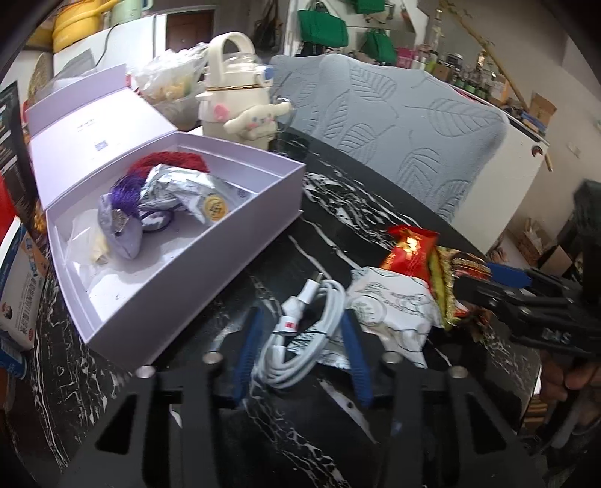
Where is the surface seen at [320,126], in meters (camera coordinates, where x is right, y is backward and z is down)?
(0.049, -0.487, -0.302)

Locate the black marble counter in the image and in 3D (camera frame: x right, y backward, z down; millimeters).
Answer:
[338,195], at (49, -279, -73)

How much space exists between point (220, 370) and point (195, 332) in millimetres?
88

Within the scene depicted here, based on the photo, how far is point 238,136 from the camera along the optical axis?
24.3 cm

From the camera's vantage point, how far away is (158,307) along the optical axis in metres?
0.12

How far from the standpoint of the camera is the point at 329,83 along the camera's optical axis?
430 mm

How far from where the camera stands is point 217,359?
0.07 metres

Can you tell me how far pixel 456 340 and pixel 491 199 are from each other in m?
1.47

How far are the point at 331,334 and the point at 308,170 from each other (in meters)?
0.25

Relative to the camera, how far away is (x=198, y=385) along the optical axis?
2.37 inches

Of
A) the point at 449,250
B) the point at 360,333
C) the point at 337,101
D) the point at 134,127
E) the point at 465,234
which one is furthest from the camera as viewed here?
the point at 465,234

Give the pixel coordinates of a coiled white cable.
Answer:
(301, 334)

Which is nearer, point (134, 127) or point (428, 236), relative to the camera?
point (428, 236)

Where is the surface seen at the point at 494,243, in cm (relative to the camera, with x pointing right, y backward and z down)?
(134.2, -116.3, -7.0)

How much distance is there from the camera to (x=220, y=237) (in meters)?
0.14

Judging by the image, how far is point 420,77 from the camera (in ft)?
1.11

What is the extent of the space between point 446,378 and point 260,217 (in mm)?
161

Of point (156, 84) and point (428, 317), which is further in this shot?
point (156, 84)

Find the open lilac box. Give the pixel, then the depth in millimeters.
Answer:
(233, 244), 161 millimeters

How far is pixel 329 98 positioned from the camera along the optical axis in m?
0.45
